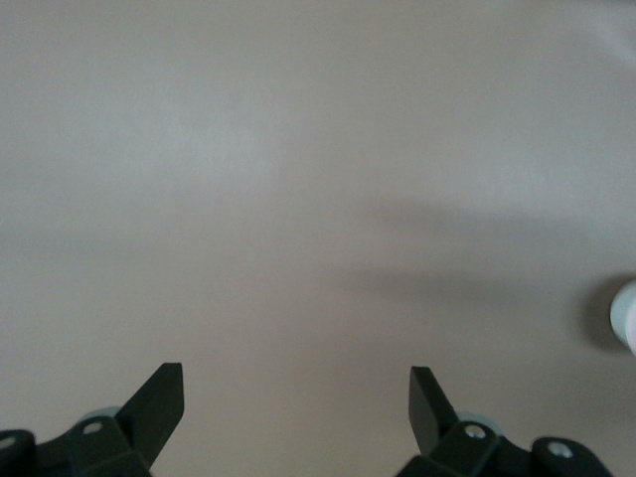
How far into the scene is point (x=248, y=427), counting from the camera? 0.568 m
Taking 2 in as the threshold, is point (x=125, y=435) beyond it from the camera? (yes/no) Yes
